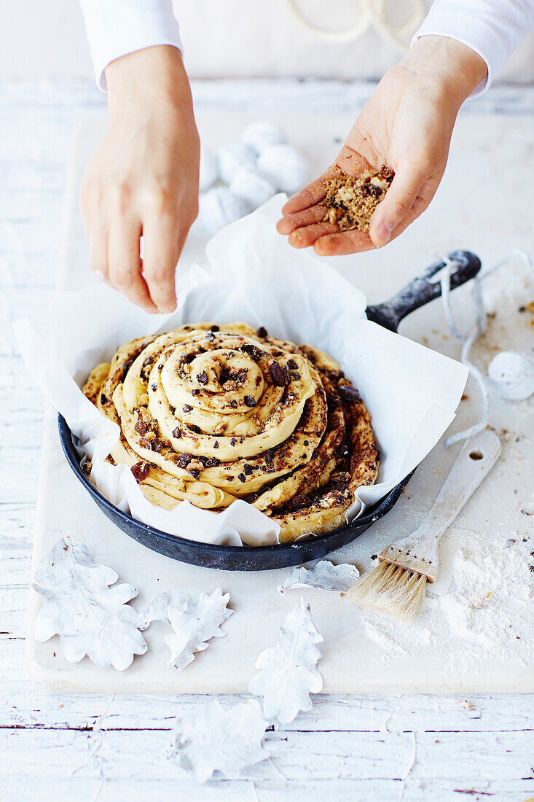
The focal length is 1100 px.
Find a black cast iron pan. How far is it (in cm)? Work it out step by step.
Location: (312, 543)
Edge pixels: (174, 559), (478, 267)
Size in the image = sqrt((478 - 174)^2 + (559 - 267)^2) = 422 px
Physical size ≈ 29.5 cm
Depth = focal length * physical size / size in the image = 1100 * 29.5 / 422 = 76.9 cm
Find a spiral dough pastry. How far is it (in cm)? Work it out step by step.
Location: (237, 424)
Edge pixels: (90, 376), (377, 470)
Size in the image = sqrt((377 - 90)^2 + (470 - 376)^2) = 302 px
Physical size ≈ 21.7 cm
Depth = focal length * physical size / size in the image = 1100 * 21.7 / 302 = 79.0 cm
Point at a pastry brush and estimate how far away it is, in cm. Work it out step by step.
Location: (423, 543)
Edge pixels: (377, 609), (494, 434)
Size in the image = sqrt((494 - 377)^2 + (609 - 434)^2) = 211 px
Physical size ≈ 15.3 cm
Depth = focal length * physical size / size in the image = 1100 * 15.3 / 211 = 79.8 cm
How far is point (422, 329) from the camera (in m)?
0.994
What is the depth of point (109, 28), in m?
0.763
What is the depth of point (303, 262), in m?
0.900
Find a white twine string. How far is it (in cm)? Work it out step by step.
Location: (473, 333)
Edge pixels: (465, 439), (476, 275)
Size in the image = sqrt((476 - 465)^2 + (439 - 275)^2) = 164 px
Physical size ≈ 14.3 cm
Depth = focal length * physical size / size in the image = 1100 * 14.3 / 164 = 95.9 cm
